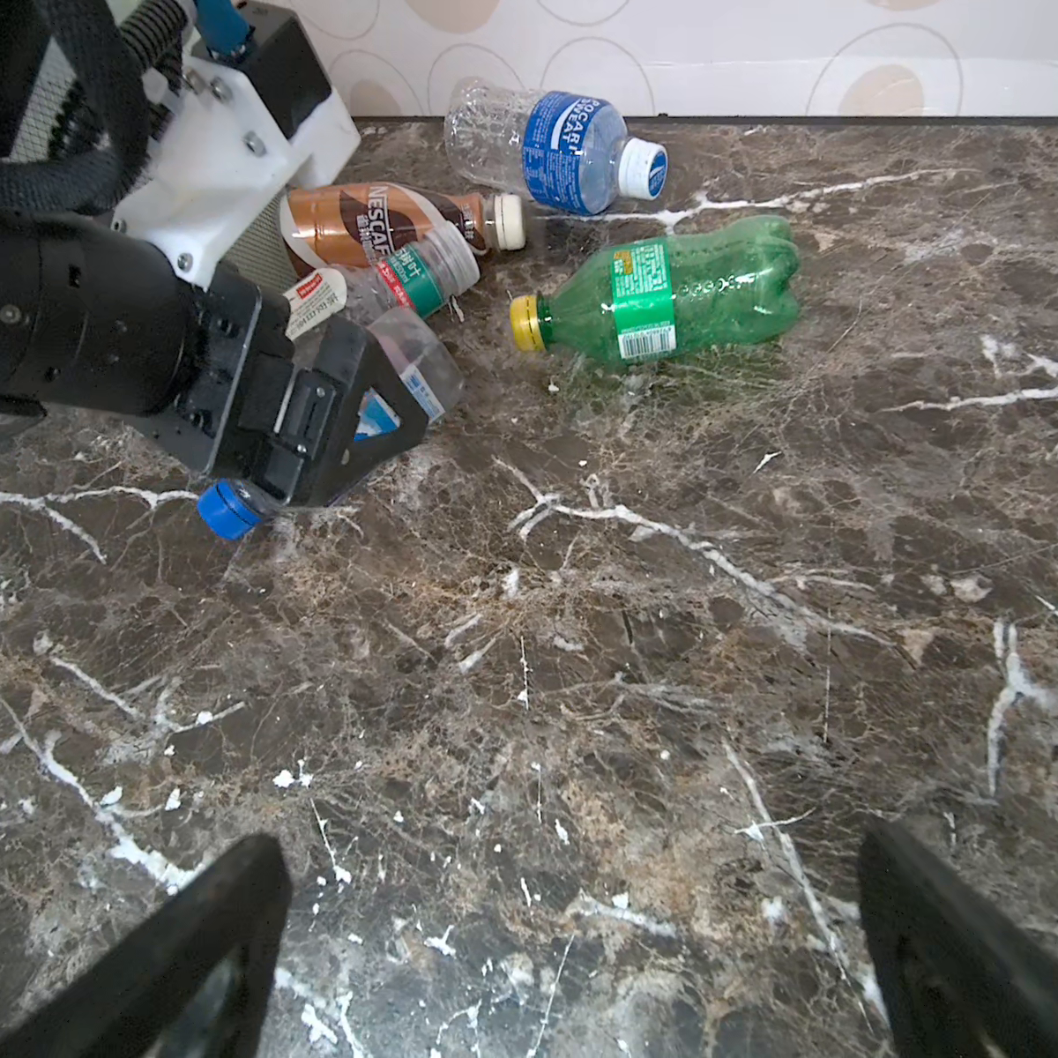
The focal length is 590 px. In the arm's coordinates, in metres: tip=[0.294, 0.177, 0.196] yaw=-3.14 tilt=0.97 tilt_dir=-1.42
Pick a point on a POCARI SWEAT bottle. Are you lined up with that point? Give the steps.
POCARI SWEAT bottle: pixel (556, 151)
Spot straight below the gripper: (658, 860)
Offset right in the image ≈ -0.031 m
Offset up in the image ≈ 0.380 m
Image right, in the arm's axes = (cos(yaw), sin(yaw)) = (cos(-3.14), sin(-3.14)) = (-1.000, -0.002)
Image up, in the arm's axes = (-sin(yaw), cos(yaw)) = (0.002, -1.000)
Move = offset right × image right + offset up × image up = -0.031 × (-1.000, -0.002) + 0.380 × (0.002, -1.000) = (0.032, -0.380) m
New position = tip + move = (0.294, 0.177) + (0.032, -0.380) = (0.326, -0.203) m
Length of the move = √(0.032² + (-0.380)²) = 0.381 m
Lined up (within 0.02 m)? 0.381 ≥ 0.02, so no
